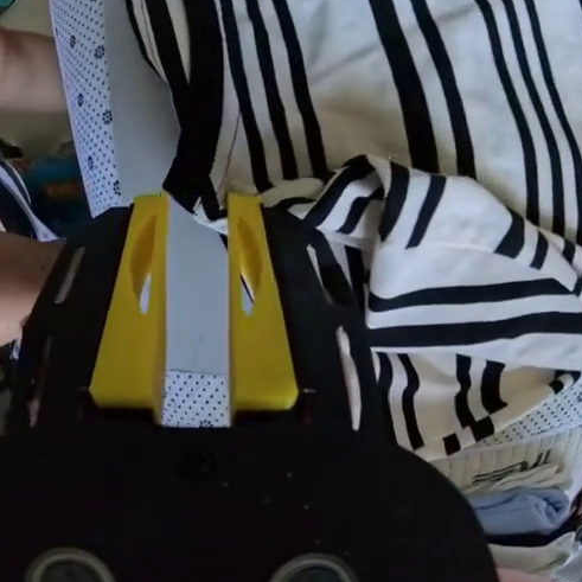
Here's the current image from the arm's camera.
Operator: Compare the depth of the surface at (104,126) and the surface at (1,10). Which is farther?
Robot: The surface at (1,10)
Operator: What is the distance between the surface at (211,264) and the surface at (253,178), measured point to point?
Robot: ~87 millimetres
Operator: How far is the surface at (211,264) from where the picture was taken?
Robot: ~281 millimetres
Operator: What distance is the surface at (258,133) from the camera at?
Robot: ~224 millimetres
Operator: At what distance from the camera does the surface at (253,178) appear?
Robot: ~233 millimetres
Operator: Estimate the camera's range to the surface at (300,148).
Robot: ~223 millimetres
